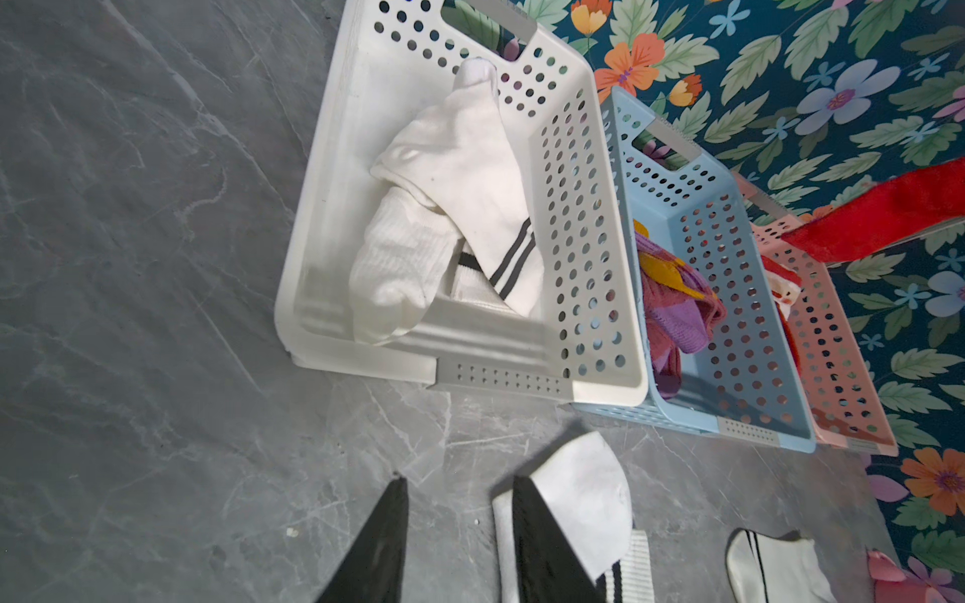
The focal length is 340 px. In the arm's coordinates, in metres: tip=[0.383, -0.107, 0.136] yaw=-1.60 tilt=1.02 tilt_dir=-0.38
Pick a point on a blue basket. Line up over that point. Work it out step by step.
Blue basket: pixel (742, 398)
Where the gripper would land: (363, 488)
Gap right in the image ~ 0.355 m
Gap up in the image ~ 0.070 m
Image right, in the arm's axes = (cos(yaw), sin(yaw)) = (cos(-1.60), sin(-1.60)) = (-0.029, -1.000)
Image up, in the arm's axes = (-sin(yaw), cos(yaw)) = (1.000, -0.029)
Move = gap right * image right + gap up * image up = 0.355 * (-0.029, -1.000) + 0.070 * (1.000, -0.029) = (0.060, -0.357) m
Target = tip + move = (0.383, -0.107) + (0.060, -0.357) = (0.443, -0.464) m
Distance to move = sqrt(0.060**2 + (-0.357)**2) = 0.362 m
Lined up before moving (within 0.02 m)? 0.362 >= 0.02, so no
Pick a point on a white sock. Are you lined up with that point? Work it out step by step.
White sock: pixel (407, 249)
Where the gripper would land: (363, 488)
Gap right in the image ~ 0.001 m
Gap up in the image ~ 0.128 m
Image right, in the arm's axes = (cos(yaw), sin(yaw)) = (cos(-1.60), sin(-1.60)) = (-0.029, -1.000)
Image up, in the arm's axes = (-sin(yaw), cos(yaw)) = (1.000, -0.029)
Move = gap right * image right + gap up * image up = 0.001 * (-0.029, -1.000) + 0.128 * (1.000, -0.029) = (0.128, -0.005) m
Target = tip + move = (0.383, -0.107) + (0.128, -0.005) = (0.511, -0.112) m
Distance to move = sqrt(0.128**2 + (-0.005)**2) = 0.128 m
Lined up (within 0.02 m)? 0.128 >= 0.02, so no
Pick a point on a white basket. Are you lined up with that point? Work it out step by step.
White basket: pixel (400, 51)
Where the gripper would land: (363, 488)
Gap right in the image ~ -0.018 m, after correcting for the viewing angle (in raw pixels, the point is right of the landing spot)
Gap up in the image ~ 0.320 m
Image right, in the arm's axes = (cos(yaw), sin(yaw)) = (cos(-1.60), sin(-1.60)) = (-0.029, -1.000)
Image up, in the arm's axes = (-sin(yaw), cos(yaw)) = (1.000, -0.029)
Move = gap right * image right + gap up * image up = -0.018 * (-0.029, -1.000) + 0.320 * (1.000, -0.029) = (0.321, 0.009) m
Target = tip + move = (0.383, -0.107) + (0.321, 0.009) = (0.704, -0.098) m
Distance to move = sqrt(0.321**2 + 0.009**2) = 0.321 m
Lined up (within 0.02 m)? 0.321 >= 0.02, so no
